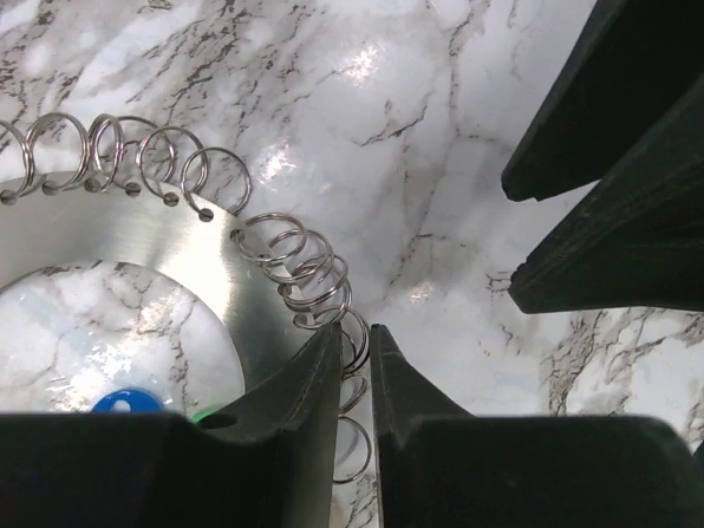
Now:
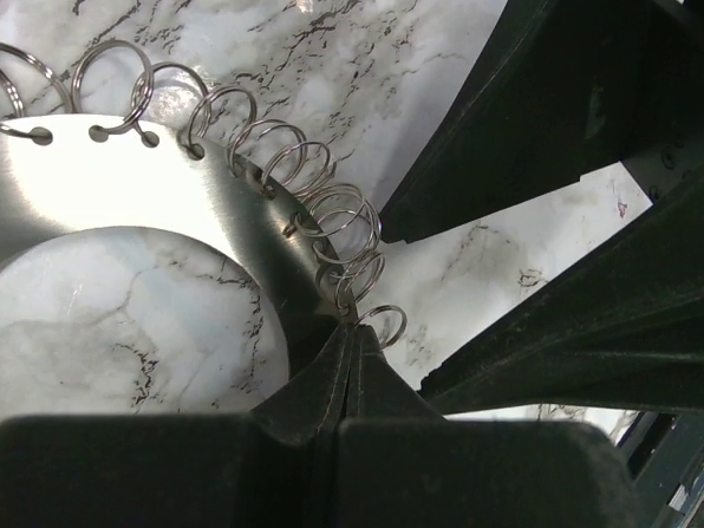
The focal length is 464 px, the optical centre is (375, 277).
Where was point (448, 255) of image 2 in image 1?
[388, 272]
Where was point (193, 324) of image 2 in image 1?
[119, 375]
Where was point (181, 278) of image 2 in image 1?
[101, 334]
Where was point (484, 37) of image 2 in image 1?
[385, 40]
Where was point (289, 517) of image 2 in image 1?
on the gripper
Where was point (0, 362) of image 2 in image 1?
out of view
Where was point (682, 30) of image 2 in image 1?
moved
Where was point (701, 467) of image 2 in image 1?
out of view
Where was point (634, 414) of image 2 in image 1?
out of view
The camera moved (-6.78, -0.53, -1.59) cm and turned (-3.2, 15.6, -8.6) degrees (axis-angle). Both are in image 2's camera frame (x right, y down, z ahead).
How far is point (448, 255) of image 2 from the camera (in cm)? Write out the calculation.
Match in image 1: (388, 272)
Lens distortion: small
Without the rotation = (388, 272) rotated by (3.2, -15.6, 8.6) degrees = (262, 238)
Disparity in x = 262 - 448 = -186 px
Pixels from centre = 262 - 375 = -113 px
Depth = (focal length × move right - pixels from centre × move ahead) / disparity = (464 × (-6.78) - (-113) × (-1.59)) / (-186) = (-3145.92 - 179.67) / (-186) = -3325.59 / (-186) = 17.9 cm
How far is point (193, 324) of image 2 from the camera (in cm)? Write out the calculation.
Match in image 1: (119, 375)
Lens distortion: small
Without the rotation = (119, 375) rotated by (3.2, -15.6, 8.6) degrees = (-91, 309)
Disparity in x = -91 - 193 = -284 px
Pixels from centre = -91 - 375 = -466 px
Depth = (focal length × move right - pixels from centre × move ahead) / disparity = (464 × (-6.78) - (-466) × (-1.59)) / (-284) = (-3145.92 - 740.94) / (-284) = -3886.86 / (-284) = 13.7 cm
